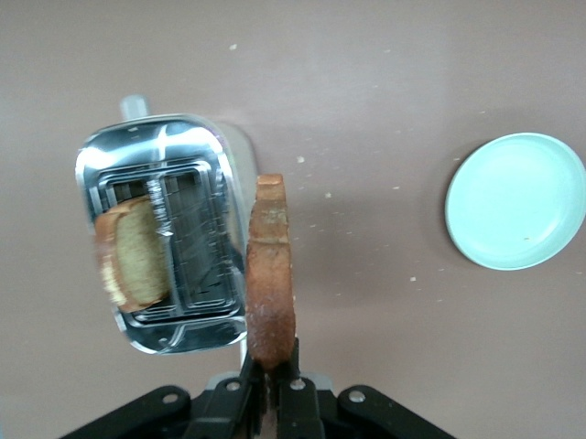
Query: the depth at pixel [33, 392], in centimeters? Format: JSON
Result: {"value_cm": 61.0}
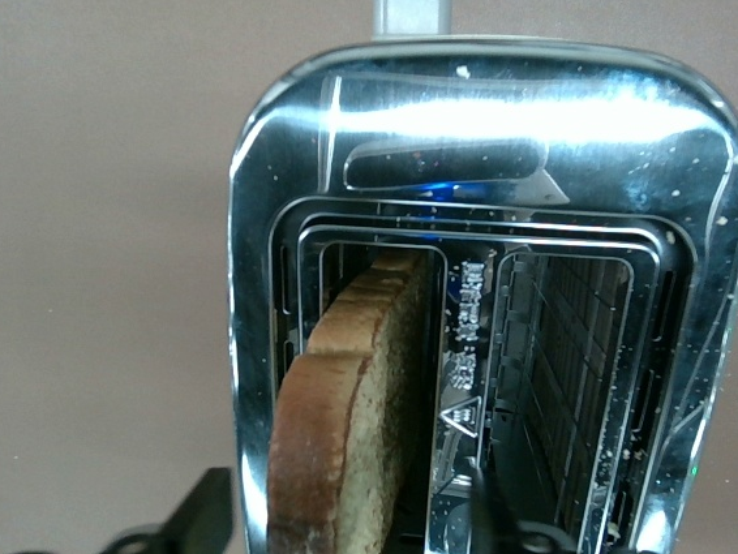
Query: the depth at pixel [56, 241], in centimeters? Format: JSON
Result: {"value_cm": 36.5}
